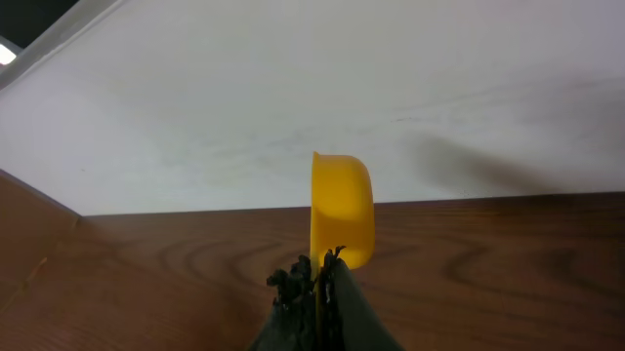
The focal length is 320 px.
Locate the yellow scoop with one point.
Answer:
(342, 204)

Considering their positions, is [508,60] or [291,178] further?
[291,178]

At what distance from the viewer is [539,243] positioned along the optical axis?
1.053 ft

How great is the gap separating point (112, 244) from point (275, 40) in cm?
69.1

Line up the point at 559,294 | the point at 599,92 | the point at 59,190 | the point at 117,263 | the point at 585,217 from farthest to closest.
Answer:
1. the point at 59,190
2. the point at 117,263
3. the point at 585,217
4. the point at 559,294
5. the point at 599,92

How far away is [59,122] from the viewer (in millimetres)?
529

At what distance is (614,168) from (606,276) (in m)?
0.100

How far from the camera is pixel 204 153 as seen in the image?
0.475 metres

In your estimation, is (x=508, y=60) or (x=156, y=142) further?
(x=156, y=142)

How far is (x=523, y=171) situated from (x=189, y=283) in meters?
0.505

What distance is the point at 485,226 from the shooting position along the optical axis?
35.8cm

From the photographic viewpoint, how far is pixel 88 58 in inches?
14.94

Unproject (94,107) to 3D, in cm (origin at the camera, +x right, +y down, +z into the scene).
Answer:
(-31.6, -9.7, 46.2)

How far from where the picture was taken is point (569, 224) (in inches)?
12.54

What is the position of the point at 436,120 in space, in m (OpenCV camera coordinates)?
(0.125, -0.053, 0.311)

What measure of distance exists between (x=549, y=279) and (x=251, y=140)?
1.168 ft

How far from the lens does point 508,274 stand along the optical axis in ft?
1.037

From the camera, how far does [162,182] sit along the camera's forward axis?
1.945ft
